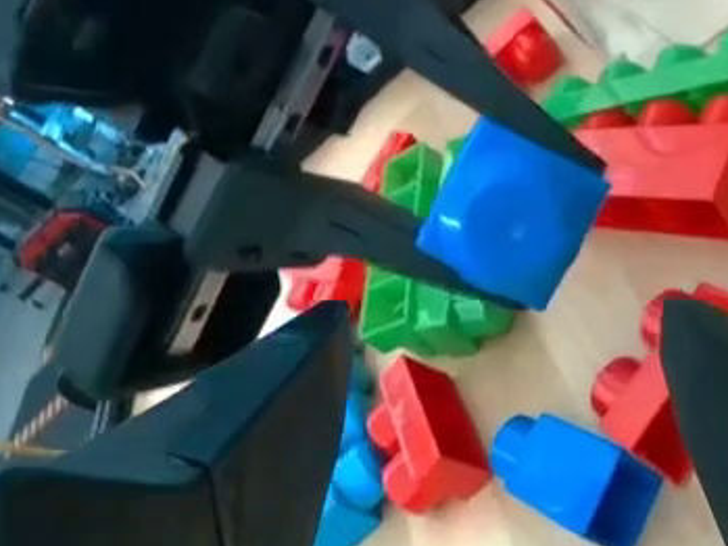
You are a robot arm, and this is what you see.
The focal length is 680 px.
Operator: Suppose the image is mirrored top-to-bottom; is the small blue block seen at (518, 201) then positioned higher in it than the long red block seen at (420, 426)?
Robot: no
Operator: Which border of the image, right or left, is farther from the small blue block seen at (518, 201)?
Robot: left
Operator: With y growing downward, would a filter keeping objects whose y is greater than the y of the long red block seen at (420, 426) keep the small blue block seen at (518, 201)?
Robot: no
Operator: Would it be accurate to say the small blue block seen at (518, 201) is farther from the camera than the long red block seen at (420, 426)?
Robot: no
